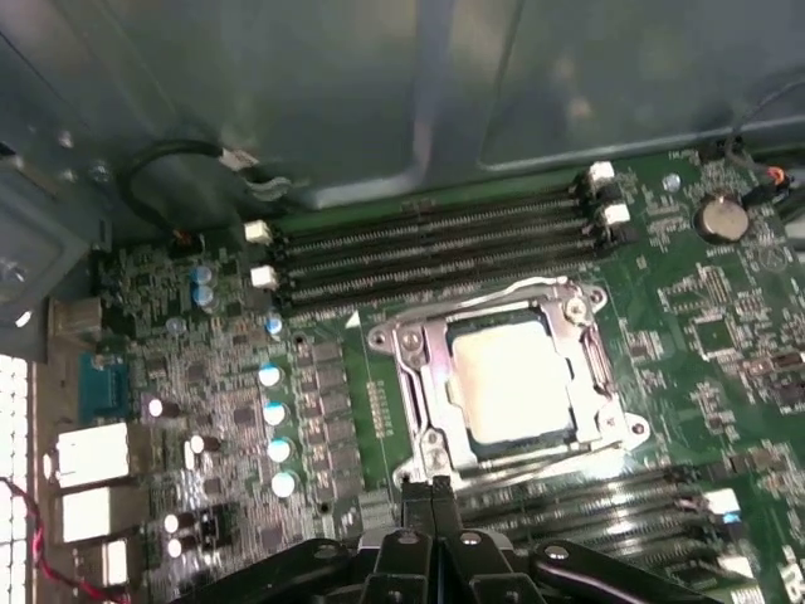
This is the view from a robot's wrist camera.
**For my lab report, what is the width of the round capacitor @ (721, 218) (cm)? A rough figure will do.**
2

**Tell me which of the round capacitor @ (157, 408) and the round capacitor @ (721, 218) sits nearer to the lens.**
round capacitor @ (157, 408)

